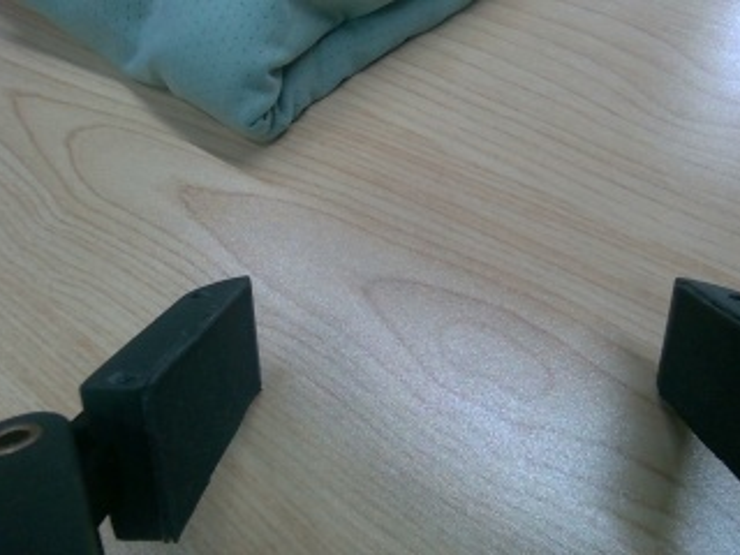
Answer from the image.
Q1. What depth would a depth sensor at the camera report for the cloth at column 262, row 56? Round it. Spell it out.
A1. Thirteen centimetres

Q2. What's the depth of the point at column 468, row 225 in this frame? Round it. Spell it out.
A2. Twelve centimetres

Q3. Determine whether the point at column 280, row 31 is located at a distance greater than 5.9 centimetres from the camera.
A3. Yes

